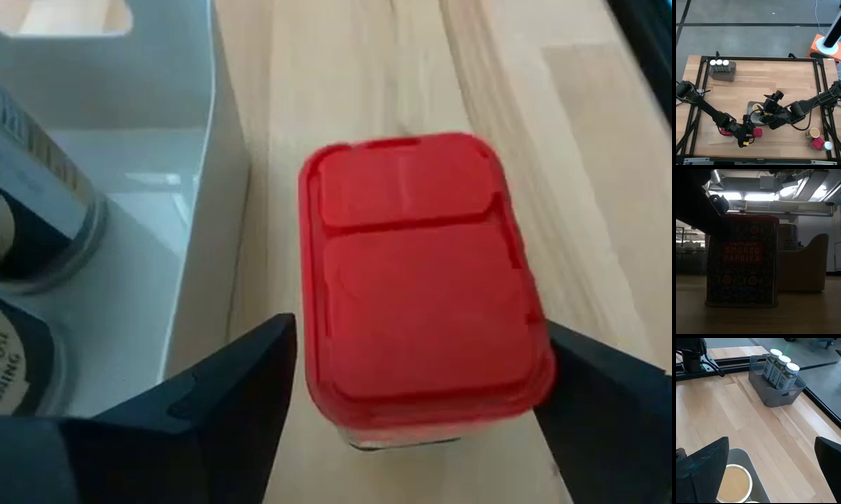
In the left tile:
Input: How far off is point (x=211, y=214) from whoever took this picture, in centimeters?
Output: roughly 14.5 cm
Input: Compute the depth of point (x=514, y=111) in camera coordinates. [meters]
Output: roughly 0.217 m
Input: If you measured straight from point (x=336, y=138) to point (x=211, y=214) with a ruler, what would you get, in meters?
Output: roughly 0.090 m
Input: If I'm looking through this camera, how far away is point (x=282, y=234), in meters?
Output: roughly 0.193 m
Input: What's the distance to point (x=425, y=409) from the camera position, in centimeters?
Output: roughly 7.2 cm
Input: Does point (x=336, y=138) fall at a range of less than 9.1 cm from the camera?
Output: no
